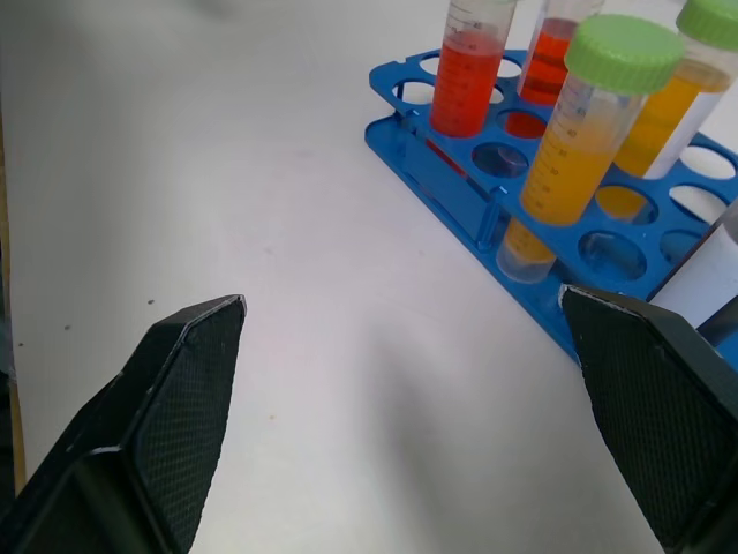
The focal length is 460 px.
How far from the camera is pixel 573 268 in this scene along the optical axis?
184 mm

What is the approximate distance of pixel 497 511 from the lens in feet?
0.55

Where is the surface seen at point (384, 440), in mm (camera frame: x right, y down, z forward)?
(10, 67, 183)

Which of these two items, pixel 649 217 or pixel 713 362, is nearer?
pixel 713 362

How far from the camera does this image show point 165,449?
0.204 feet

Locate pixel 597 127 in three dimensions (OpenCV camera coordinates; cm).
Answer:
(8.3, -5.2, 15.6)

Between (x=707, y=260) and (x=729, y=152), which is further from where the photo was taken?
(x=729, y=152)

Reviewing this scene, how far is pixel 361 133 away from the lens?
0.30 m

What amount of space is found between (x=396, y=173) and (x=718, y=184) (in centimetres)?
16.6

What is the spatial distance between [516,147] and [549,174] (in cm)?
5.3

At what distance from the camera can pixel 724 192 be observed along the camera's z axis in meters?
0.21

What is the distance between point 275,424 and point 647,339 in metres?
0.15

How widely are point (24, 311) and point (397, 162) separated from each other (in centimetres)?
21.5

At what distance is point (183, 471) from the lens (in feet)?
0.22

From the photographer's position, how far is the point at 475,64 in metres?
0.21

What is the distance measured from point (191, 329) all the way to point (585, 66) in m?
0.15

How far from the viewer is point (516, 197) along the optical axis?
0.20 meters

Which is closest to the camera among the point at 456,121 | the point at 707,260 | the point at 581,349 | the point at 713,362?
the point at 713,362

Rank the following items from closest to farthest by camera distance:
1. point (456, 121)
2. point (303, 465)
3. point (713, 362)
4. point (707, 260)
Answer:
point (713, 362) < point (707, 260) < point (303, 465) < point (456, 121)

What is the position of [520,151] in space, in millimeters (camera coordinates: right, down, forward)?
(80, -62, 226)

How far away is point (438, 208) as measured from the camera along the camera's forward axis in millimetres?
254

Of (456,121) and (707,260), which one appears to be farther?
(456,121)

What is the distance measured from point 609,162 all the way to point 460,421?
0.12 metres
